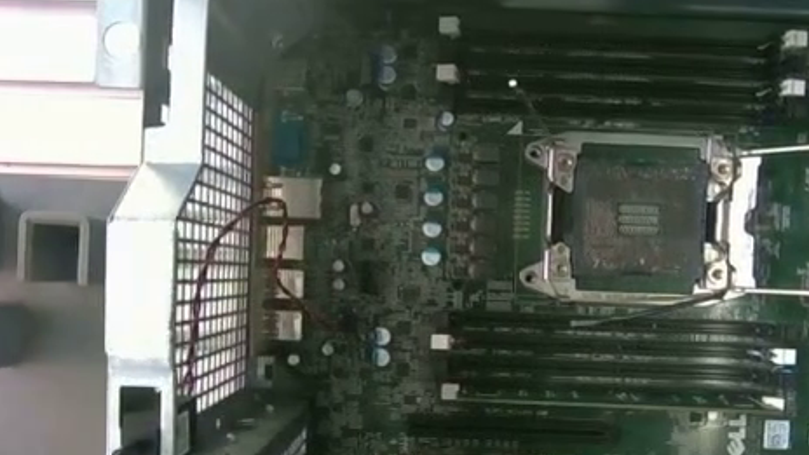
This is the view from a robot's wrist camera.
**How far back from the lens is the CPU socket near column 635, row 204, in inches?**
Around 12.2 in.

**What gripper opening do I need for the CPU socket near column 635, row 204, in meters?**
Best guess: 0.081 m.

